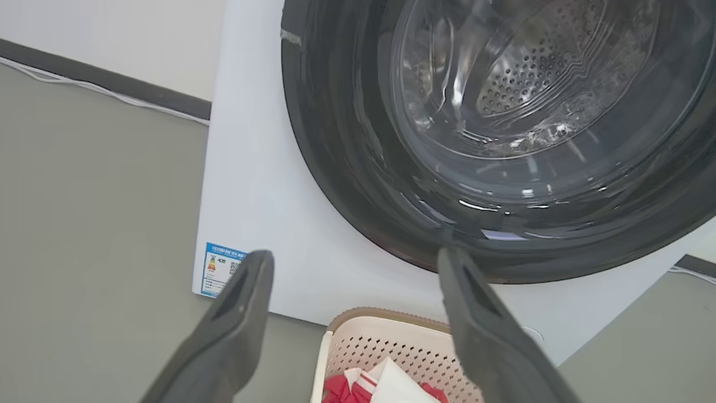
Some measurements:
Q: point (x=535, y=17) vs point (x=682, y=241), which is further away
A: point (x=682, y=241)
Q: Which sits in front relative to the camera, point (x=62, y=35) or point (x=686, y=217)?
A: point (x=686, y=217)
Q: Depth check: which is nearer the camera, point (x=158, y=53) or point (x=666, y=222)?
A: point (x=666, y=222)
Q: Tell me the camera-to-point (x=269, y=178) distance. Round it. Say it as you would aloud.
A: fifty centimetres
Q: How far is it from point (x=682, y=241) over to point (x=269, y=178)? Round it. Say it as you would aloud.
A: fifty centimetres
